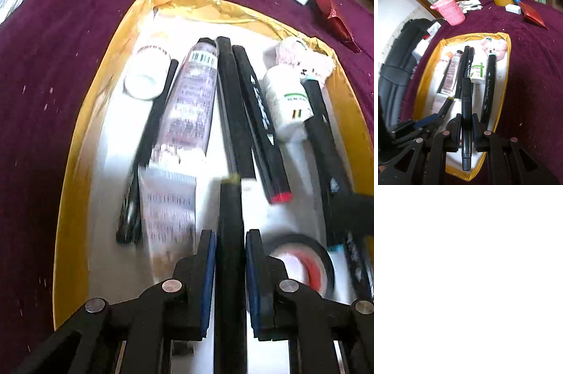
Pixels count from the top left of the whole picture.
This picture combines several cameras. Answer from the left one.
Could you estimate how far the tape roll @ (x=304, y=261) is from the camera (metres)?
It's about 0.137 metres away.
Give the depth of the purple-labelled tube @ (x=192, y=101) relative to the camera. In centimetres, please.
That's 16.5 centimetres.
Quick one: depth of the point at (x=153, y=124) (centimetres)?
Roughly 15.8 centimetres from the viewpoint.
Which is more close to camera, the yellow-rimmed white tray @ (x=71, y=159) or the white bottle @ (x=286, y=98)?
The yellow-rimmed white tray, by the look of it.
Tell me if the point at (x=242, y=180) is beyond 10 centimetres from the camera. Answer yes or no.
yes
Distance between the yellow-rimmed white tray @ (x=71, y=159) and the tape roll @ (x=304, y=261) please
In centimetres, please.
Roughly 13.9 centimetres in a straight line.
